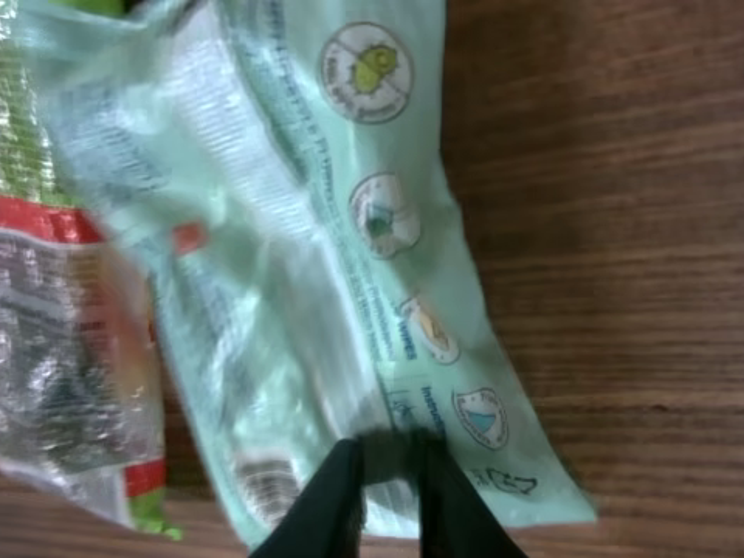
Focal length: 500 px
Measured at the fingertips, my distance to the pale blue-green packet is 7 cm.
